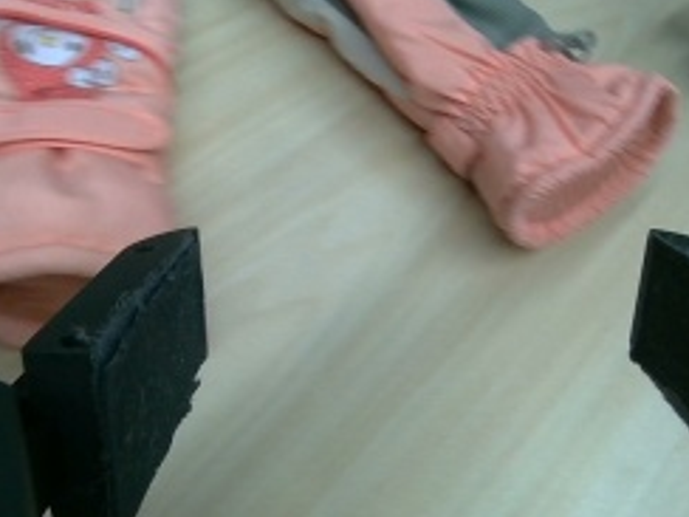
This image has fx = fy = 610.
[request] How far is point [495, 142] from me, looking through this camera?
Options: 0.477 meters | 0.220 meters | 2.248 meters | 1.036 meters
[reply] 0.220 meters
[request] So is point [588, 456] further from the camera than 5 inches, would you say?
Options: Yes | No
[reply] Yes
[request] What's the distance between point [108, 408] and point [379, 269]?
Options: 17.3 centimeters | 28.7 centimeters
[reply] 17.3 centimeters
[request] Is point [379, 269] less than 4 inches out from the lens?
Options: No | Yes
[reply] No
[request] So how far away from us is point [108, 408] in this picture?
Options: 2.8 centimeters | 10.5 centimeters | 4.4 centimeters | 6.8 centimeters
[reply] 6.8 centimeters
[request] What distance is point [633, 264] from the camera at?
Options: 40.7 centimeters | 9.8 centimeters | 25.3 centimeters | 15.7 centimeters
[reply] 25.3 centimeters
